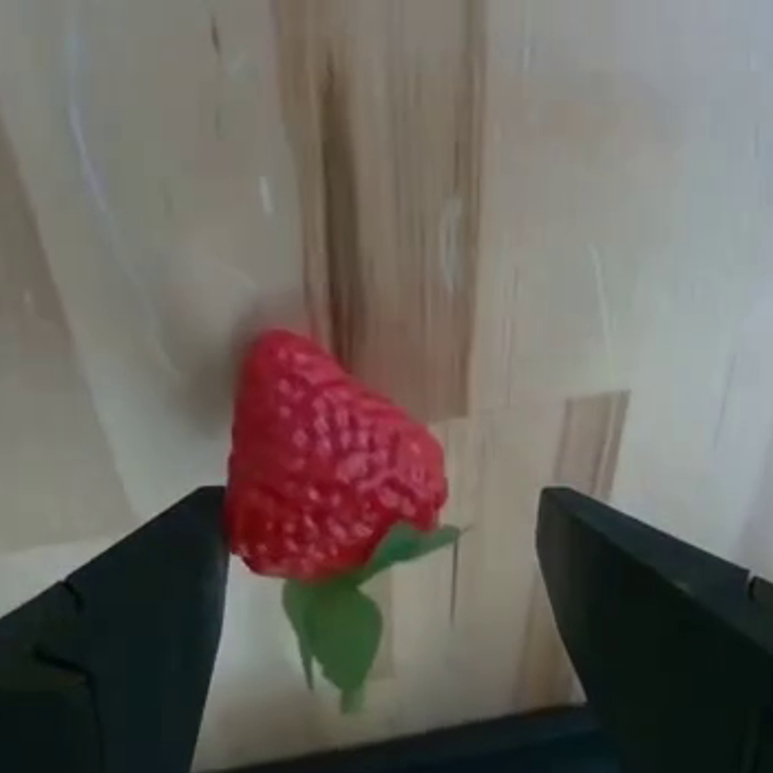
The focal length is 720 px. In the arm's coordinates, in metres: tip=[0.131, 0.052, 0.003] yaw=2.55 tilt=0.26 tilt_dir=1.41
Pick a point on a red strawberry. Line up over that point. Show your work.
Red strawberry: pixel (334, 460)
Where the gripper would land: (403, 520)
Offset right in the image: about -0.010 m
Offset up in the image: about 0.014 m
Image right, in the arm's axes = (cos(yaw), sin(yaw)) = (cos(2.55), sin(2.55)) = (-0.830, 0.558)
Image up, in the arm's axes = (-sin(yaw), cos(yaw)) = (-0.558, -0.830)
Move = offset right * image right + offset up * image up = -0.010 * (-0.830, 0.558) + 0.014 * (-0.558, -0.830) = (0.000, -0.017) m
Goal = tip + move = (0.131, 0.052) + (0.000, -0.017) = (0.131, 0.035) m
Length of the move = sqrt(0.000^2 + (-0.017)^2) = 0.017 m
Lined up before moving (within 0.02 m)? 0.017 < 0.02, so yes
